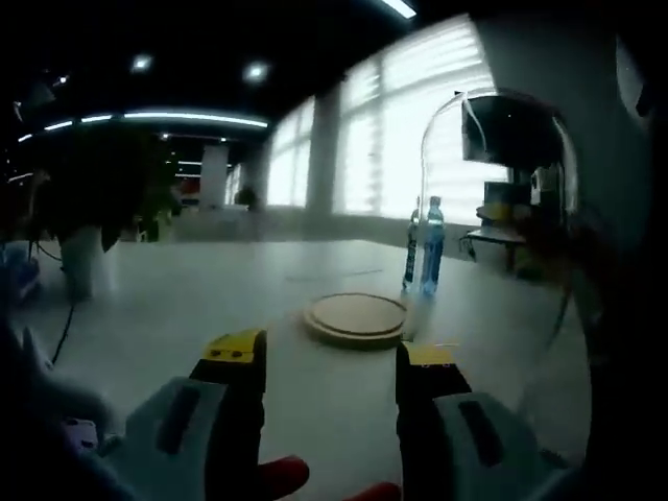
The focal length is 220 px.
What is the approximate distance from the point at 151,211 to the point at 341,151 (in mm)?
2308

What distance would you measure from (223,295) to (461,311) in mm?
449

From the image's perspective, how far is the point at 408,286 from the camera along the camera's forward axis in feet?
1.589

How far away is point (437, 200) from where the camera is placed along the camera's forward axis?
42.3 centimetres

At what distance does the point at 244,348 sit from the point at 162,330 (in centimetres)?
23.9

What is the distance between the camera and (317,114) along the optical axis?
2.749 meters

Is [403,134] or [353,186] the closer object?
[403,134]

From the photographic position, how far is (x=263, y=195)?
435.1 centimetres

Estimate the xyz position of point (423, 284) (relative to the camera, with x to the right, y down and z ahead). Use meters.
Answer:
(0.179, 0.091, 0.442)

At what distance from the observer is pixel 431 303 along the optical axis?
0.404 m

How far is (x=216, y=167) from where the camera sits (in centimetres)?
443.2

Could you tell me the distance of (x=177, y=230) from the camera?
0.852m

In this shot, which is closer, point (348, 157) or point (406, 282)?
point (406, 282)

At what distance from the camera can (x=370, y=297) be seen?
0.387 m

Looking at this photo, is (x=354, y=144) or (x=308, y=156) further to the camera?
(x=308, y=156)

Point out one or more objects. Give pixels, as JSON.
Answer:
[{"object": "potted plant", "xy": [84, 261]}, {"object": "clear glass dome cover", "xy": [501, 188]}]

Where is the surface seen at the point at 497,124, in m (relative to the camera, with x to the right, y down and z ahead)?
(0.718, -0.532, 0.705)

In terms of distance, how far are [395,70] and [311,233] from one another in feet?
7.013
